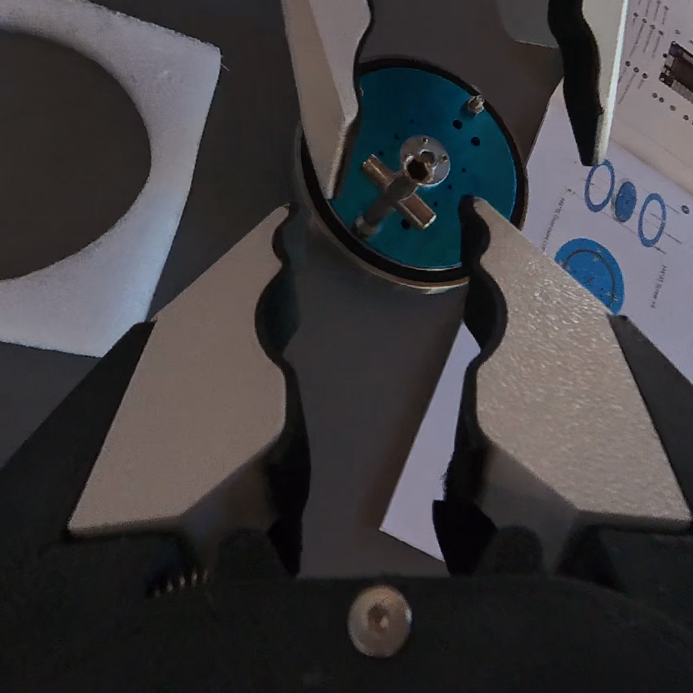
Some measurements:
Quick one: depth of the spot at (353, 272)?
202mm
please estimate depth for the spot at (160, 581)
66mm
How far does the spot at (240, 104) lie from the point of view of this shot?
196mm
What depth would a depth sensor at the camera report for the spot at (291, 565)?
185mm
